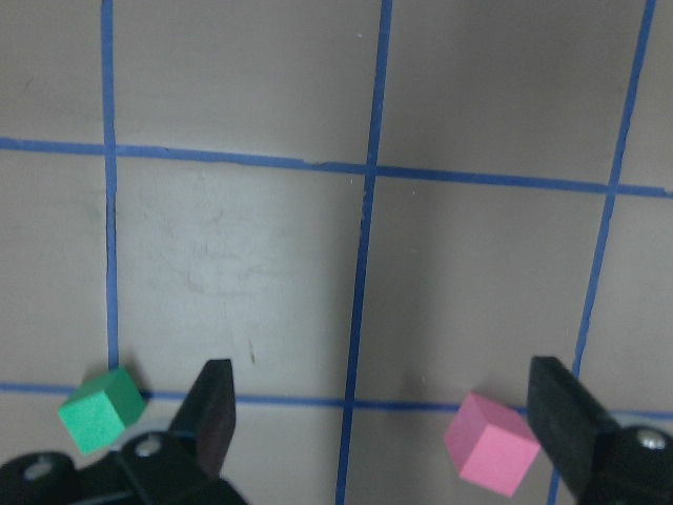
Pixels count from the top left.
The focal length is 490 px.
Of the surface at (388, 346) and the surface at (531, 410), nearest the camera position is the surface at (531, 410).
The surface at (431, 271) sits 48.8 centimetres from the camera.
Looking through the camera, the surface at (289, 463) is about 52.4 centimetres away.
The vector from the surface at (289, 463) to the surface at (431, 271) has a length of 25.4 centimetres.
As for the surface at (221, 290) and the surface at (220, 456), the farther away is the surface at (221, 290).
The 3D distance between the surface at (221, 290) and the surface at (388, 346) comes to 17.7 centimetres.
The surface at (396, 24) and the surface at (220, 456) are 40.7 centimetres apart.
